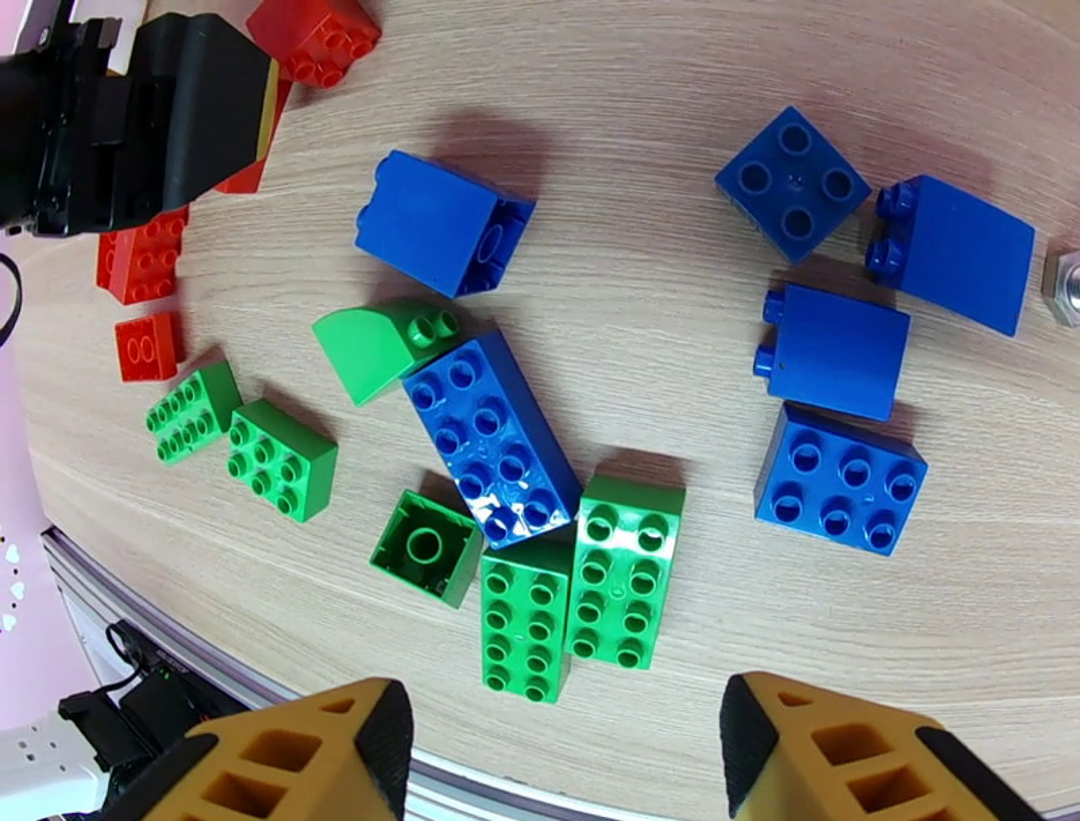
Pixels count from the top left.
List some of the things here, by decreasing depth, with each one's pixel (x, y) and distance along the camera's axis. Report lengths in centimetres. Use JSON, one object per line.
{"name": "red toy brick", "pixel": [147, 347], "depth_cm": 22.1}
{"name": "green toy brick", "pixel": [199, 411], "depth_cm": 21.9}
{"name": "green toy brick", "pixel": [431, 547], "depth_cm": 20.3}
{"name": "green toy brick", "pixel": [286, 463], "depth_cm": 20.2}
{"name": "red toy brick", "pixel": [135, 265], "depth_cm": 19.8}
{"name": "green toy brick", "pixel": [525, 586], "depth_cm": 18.9}
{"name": "blue toy brick", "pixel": [475, 404], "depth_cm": 17.4}
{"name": "green toy brick", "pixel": [628, 531], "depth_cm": 17.1}
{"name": "green toy brick", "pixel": [370, 349], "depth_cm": 16.5}
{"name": "blue toy brick", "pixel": [454, 234], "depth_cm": 14.7}
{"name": "blue toy brick", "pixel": [843, 484], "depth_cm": 14.7}
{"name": "red toy brick", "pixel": [315, 42], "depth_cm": 14.5}
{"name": "blue toy brick", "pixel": [829, 350], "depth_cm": 14.1}
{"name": "blue toy brick", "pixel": [795, 187], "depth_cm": 12.8}
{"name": "blue toy brick", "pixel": [947, 246], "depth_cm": 11.0}

